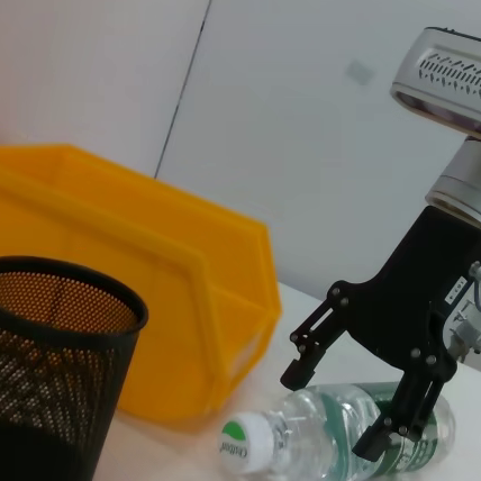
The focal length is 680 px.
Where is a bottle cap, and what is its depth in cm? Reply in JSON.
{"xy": [246, 435], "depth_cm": 37.8}
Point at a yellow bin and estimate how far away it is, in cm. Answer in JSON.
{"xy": [194, 256], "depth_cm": 38.9}
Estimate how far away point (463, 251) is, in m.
0.381
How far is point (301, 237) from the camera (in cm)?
82.6
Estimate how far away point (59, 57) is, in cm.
58.7
